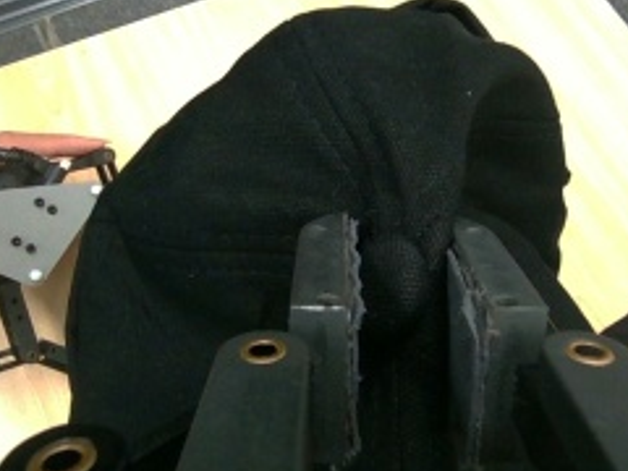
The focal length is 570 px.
The cap at x=312, y=134 lies at roughly 12 cm from the camera.
distance from the cap at x=312, y=134 to the spot at pixel x=380, y=255 is roughly 4 cm
Of the spot at pixel x=289, y=116 and the spot at pixel x=380, y=255, the one in front from the camera's view is the spot at pixel x=380, y=255.
